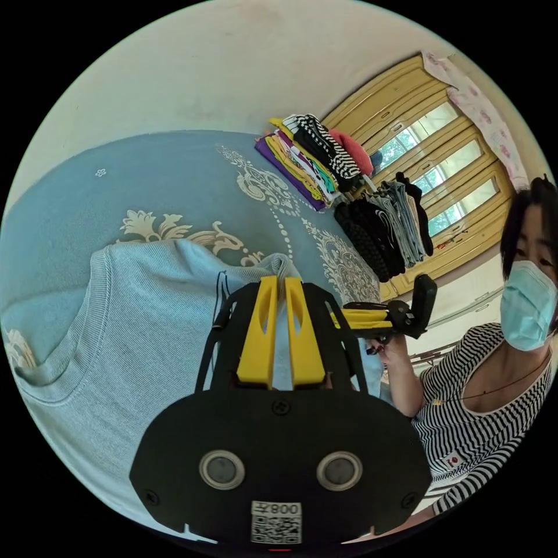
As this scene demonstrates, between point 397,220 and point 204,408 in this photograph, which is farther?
point 397,220

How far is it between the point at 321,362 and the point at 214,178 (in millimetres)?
388

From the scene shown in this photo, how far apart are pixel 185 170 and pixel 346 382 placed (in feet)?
1.318

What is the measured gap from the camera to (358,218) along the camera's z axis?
622 mm

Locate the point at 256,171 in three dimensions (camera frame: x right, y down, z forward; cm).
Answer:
(-7.5, -34.6, 43.1)

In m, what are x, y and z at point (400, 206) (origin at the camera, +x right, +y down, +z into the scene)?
(0.486, -0.314, 0.512)

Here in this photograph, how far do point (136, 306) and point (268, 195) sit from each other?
398 mm

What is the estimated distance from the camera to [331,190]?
1.755 ft

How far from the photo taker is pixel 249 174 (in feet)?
1.287

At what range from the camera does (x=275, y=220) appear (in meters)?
0.376

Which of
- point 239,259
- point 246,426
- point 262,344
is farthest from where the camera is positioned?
point 239,259

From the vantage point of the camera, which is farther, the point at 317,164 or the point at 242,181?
the point at 317,164

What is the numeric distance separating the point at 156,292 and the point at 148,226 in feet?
0.331

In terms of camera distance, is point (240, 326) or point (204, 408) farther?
point (240, 326)

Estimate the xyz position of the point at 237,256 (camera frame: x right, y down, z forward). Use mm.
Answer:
(-72, -45, 260)

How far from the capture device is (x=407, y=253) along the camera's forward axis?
60.5 centimetres

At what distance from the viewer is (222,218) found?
270 millimetres

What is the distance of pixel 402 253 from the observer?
0.620 metres

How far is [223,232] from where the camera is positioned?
26.0cm

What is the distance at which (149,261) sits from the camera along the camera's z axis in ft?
0.511

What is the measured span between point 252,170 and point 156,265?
0.412 meters

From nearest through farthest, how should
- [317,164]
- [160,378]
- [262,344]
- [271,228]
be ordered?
[262,344], [160,378], [271,228], [317,164]

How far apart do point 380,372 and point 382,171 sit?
137.4cm
